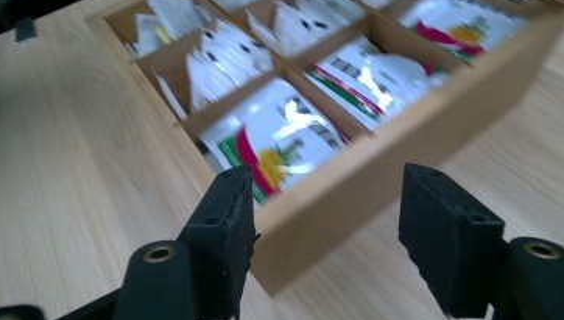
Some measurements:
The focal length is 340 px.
Hey, which is nearer the camera, the surface at 8,114 or the tea box at pixel 371,169?
the tea box at pixel 371,169
Hey, which is nearer the camera, the surface at 27,150 or the surface at 14,294?
the surface at 14,294
Hey, which is nearer the camera, the surface at 195,16 or the surface at 524,16?
the surface at 524,16
Hey, which is nearer the camera, the surface at 390,106 or the surface at 31,250?
the surface at 390,106
Checking: how far is the surface at 31,250 from the tea box at pixel 371,169 (mm)?
234 millimetres
